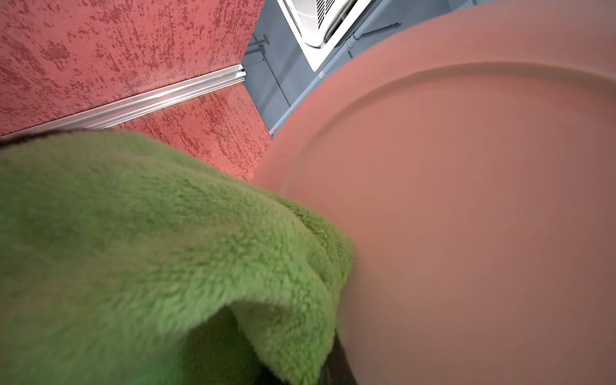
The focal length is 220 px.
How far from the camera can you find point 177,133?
1.960 ft

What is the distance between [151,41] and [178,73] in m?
0.14

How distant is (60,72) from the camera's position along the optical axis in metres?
0.37

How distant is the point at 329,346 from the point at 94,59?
21.87 inches

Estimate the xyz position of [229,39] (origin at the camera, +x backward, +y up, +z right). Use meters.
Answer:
(-0.527, 0.346, -0.186)

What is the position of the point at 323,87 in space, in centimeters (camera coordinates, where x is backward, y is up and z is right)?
(-11.9, 5.3, 1.0)

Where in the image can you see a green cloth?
(149,234)

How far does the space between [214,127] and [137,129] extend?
0.606 ft

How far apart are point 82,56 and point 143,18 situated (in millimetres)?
120

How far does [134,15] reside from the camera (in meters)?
0.34

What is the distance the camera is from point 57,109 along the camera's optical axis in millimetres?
436

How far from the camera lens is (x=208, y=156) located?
629mm

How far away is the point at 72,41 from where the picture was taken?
0.33m

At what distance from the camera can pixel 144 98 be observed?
1.779 ft

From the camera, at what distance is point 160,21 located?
0.38 metres
